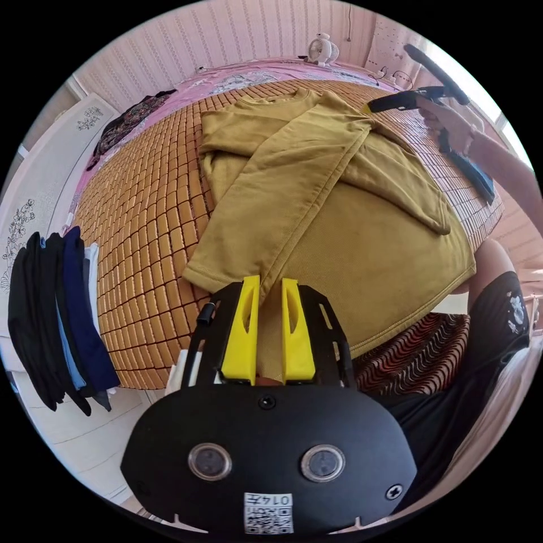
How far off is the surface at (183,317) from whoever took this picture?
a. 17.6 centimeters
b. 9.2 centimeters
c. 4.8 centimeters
a
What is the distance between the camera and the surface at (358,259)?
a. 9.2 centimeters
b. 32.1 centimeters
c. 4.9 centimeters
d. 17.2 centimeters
d
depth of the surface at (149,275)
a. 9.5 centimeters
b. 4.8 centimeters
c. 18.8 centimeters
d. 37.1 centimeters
c
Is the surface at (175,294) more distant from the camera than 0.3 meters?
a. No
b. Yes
a
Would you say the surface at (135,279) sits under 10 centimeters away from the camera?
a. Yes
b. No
b
